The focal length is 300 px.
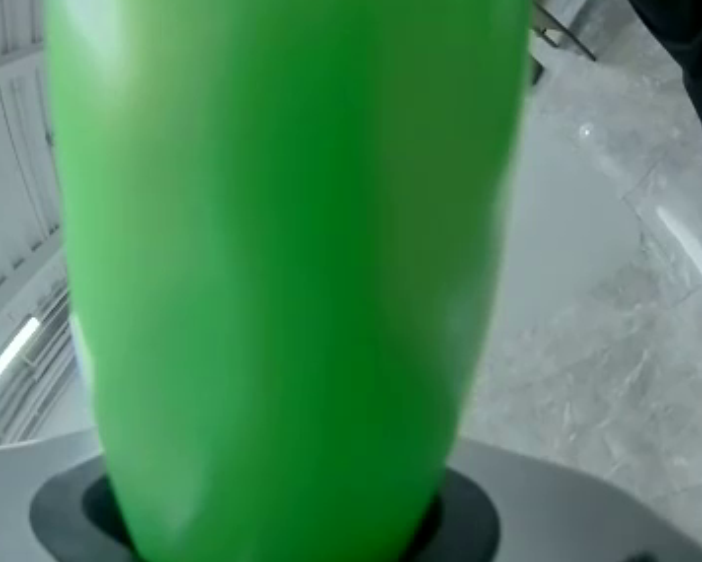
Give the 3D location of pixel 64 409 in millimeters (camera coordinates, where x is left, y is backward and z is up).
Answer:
(3181, -2260, -1603)

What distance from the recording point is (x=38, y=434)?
1944 millimetres

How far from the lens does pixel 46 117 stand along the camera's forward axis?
1.217 meters

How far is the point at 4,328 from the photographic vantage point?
1514 mm

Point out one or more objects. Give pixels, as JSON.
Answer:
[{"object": "bottle", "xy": [279, 196]}]

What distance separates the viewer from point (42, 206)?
5.118 feet

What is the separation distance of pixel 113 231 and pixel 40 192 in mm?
2883

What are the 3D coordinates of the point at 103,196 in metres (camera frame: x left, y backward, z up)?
(0.041, -0.038, 0.015)

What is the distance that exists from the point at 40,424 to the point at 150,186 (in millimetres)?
4222

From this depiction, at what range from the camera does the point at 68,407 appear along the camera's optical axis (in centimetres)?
229.5

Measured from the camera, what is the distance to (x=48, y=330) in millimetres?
2019

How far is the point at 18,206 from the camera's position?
1.298 m

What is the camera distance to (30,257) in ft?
5.256
